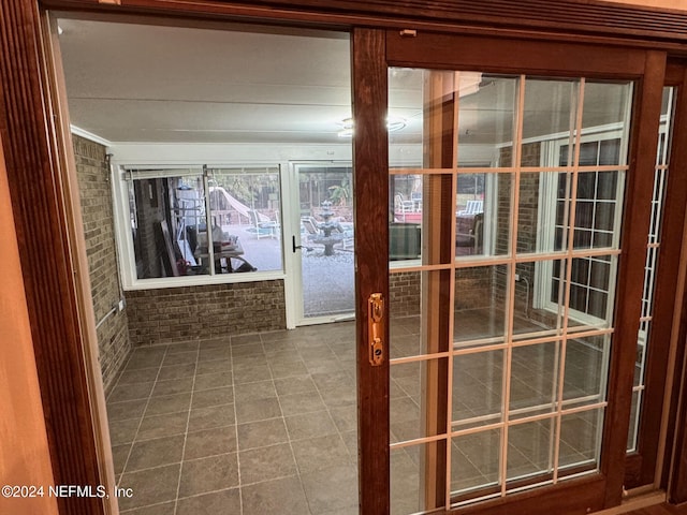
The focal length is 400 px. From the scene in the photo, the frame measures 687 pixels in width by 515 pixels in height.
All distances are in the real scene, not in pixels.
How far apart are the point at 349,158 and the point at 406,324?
12.3 ft

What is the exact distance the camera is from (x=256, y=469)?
7.97 feet

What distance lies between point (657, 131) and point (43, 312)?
227 cm

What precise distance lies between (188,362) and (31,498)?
298 centimetres

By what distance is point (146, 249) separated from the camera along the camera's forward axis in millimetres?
4500

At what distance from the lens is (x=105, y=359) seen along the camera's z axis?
139 inches

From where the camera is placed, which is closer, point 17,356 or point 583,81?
point 17,356

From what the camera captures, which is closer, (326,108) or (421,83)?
(421,83)

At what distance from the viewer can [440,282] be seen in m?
1.58

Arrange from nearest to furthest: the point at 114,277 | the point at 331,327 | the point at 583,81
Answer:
the point at 583,81 < the point at 114,277 < the point at 331,327

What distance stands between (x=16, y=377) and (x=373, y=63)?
1.43 meters

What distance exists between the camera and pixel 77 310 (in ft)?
3.86

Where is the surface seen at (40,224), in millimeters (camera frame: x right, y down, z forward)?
(-826, -89, 1090)

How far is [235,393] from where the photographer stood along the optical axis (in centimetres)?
342

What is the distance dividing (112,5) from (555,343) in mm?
1995

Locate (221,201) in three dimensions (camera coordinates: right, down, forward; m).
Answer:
(-1.43, -0.66, 4.70)

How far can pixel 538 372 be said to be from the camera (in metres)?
1.79

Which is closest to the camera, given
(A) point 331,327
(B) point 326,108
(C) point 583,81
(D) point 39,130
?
(D) point 39,130

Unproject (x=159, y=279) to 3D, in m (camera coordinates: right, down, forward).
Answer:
(-2.08, 0.25, 4.53)

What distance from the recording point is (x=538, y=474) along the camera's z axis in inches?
72.4

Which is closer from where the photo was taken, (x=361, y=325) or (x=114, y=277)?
(x=361, y=325)

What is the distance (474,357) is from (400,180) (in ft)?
2.67

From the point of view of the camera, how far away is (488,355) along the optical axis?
1.70m
